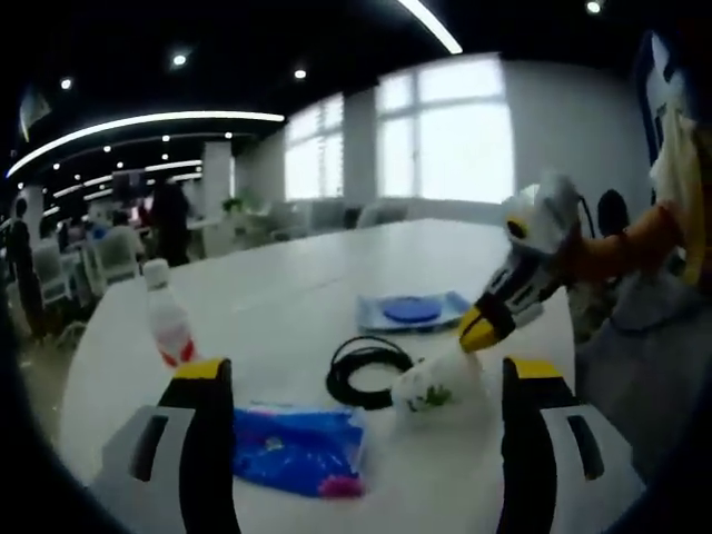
Measured in 3D, the distance from the surface at (x=374, y=106) to the surface at (x=276, y=124) is 2.76 m.
In the depth comparison of the surface at (x=374, y=106) and the surface at (x=259, y=306), the closer one is the surface at (x=259, y=306).
The camera is separated from the surface at (x=329, y=395) by 0.24 m.
